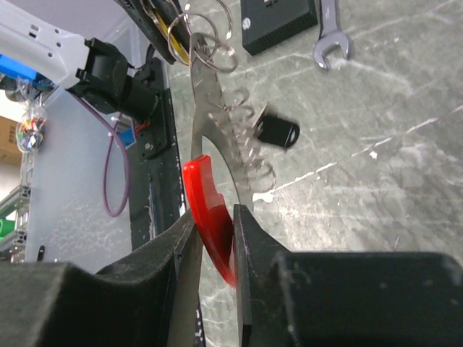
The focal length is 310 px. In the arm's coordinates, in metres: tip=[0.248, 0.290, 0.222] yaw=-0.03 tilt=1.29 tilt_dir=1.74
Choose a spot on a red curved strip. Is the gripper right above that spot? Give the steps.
Red curved strip: at (206, 210)
Going straight down, the gripper lands at: (348, 251)
Offset right in the image ~ 0.009 m (as if seen from straight overhead; perspective puts the point's pixel left of the landing spot)
Offset up in the image ~ -0.006 m (as if seen from straight overhead; perspective puts the point's pixel above the landing spot)
Image right, in the arm's axes = (cos(yaw), sin(yaw)) = (cos(-0.03), sin(-0.03)) = (1.000, -0.030)
Image up, in the arm's axes = (-sin(yaw), cos(yaw)) = (0.030, 1.000)
Move = offset right * image right + offset up * image up = 0.009 * (1.000, -0.030) + (-0.006) * (0.030, 1.000) = (0.009, -0.006) m
New position = tip + move = (0.248, 0.290) + (0.009, -0.006) = (0.257, 0.284) m
Length of the move = sqrt(0.009**2 + (-0.006)**2) = 0.011 m
Lined up (within 0.02 m)? 0.011 < 0.02, so yes
